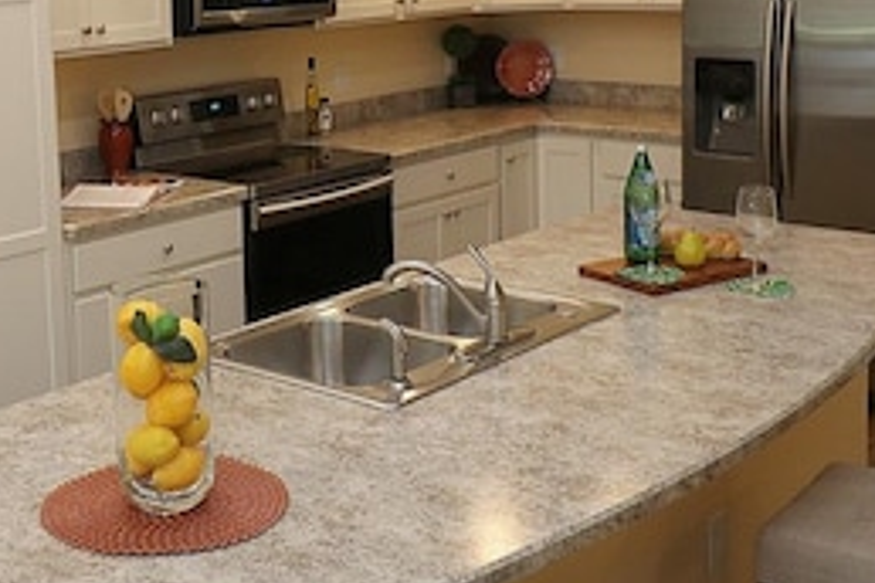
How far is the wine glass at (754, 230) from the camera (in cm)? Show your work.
Edge pixels: (756, 184), (756, 288)
Actual span ≈ 23.7 cm
Apparent span = 288 − 184 = 104 px
Focal length ≈ 1420 px
Distance = focal length × actual span / apparent span = 1420 × 23.7 / 104 = 323.6 cm
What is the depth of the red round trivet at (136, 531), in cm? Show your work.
Edge pixels: (38, 518), (289, 498)
Actual span ≈ 35.0 cm
Apparent span = √((289 − 38)² + (518 − 498)²) = 252 px
Distance = focal length × actual span / apparent span = 1420 × 35.0 / 252 = 197.2 cm
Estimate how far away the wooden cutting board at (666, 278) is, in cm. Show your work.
Edge pixels: (579, 275), (754, 270)
Actual span ≈ 37.9 cm
Apparent span = √((754 − 579)² + (275 − 270)²) = 175 px
Distance = focal length × actual span / apparent span = 1420 × 37.9 / 175 = 307.5 cm
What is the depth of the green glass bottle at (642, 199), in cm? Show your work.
Edge pixels: (642, 146), (642, 266)
Actual span ≈ 26.1 cm
Apparent span = 266 − 146 = 120 px
Distance = focal length × actual span / apparent span = 1420 × 26.1 / 120 = 308.9 cm
